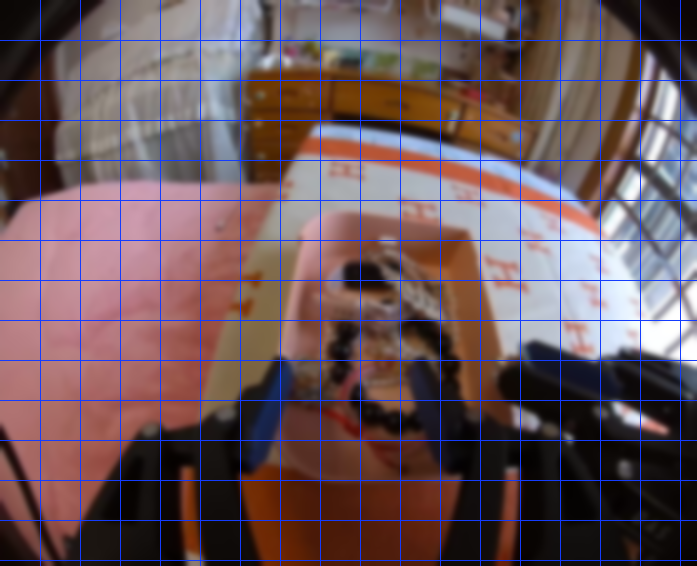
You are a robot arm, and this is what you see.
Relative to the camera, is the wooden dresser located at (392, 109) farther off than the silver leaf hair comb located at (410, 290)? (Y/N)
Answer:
Y
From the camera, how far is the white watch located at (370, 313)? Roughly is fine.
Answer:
0.16 m
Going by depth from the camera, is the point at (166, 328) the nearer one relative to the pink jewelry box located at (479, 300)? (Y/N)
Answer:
N
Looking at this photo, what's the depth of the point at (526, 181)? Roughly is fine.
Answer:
0.43 m
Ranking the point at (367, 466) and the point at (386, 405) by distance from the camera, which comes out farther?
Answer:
the point at (386, 405)
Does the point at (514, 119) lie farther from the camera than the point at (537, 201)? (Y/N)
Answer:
Y
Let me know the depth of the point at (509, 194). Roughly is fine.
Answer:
0.37 m
